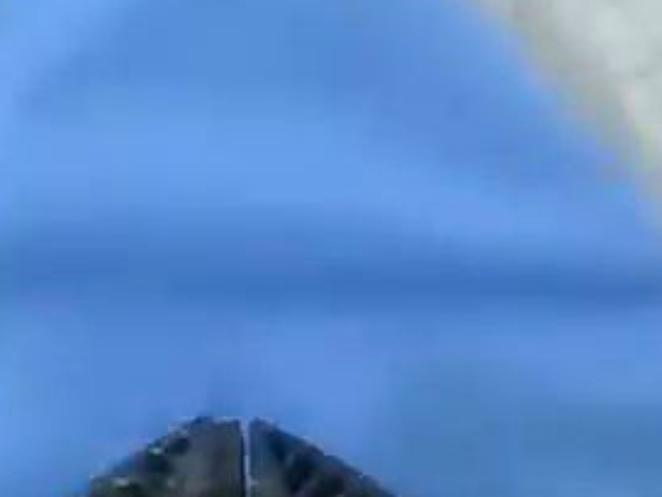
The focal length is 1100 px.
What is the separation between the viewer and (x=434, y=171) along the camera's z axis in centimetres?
16.4

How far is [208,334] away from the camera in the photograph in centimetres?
16.6

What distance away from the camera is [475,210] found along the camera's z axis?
0.17 metres

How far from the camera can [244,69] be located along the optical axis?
0.16m

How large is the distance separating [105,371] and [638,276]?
82mm

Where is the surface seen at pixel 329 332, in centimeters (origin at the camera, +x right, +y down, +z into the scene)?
(0.0, 1.3, 16.7)

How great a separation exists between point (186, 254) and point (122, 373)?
21 millimetres

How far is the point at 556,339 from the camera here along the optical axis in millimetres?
170

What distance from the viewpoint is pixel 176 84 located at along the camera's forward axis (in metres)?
0.16

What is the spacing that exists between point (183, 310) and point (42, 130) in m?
0.03

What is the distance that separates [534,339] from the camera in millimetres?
170

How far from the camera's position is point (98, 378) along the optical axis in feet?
0.54

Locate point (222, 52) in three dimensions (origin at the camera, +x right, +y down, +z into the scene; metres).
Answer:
(-0.015, -0.028, 0.157)

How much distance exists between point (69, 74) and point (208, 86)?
0.02 meters

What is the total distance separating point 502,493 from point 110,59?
0.09 metres

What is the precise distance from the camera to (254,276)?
16.4cm

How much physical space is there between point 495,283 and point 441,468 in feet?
0.10

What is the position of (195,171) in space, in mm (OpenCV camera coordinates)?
(-19, -11, 159)
